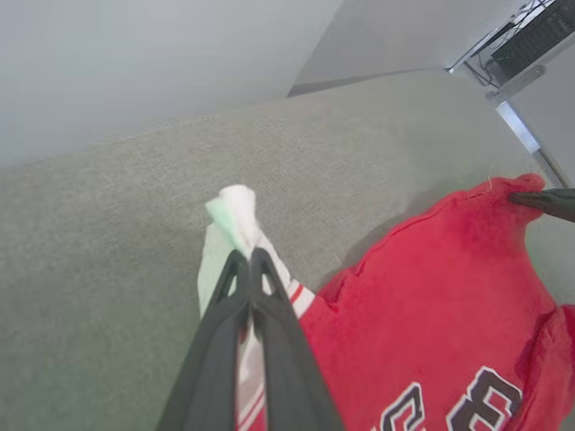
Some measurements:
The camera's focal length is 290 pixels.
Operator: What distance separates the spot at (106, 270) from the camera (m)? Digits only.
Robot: 0.159
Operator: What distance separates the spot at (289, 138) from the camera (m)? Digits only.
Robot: 0.288
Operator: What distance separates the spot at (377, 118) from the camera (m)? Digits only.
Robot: 0.380
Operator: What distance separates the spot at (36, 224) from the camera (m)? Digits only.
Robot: 0.155
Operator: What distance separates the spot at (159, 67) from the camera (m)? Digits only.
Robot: 0.368
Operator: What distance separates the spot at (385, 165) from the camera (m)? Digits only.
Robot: 0.333
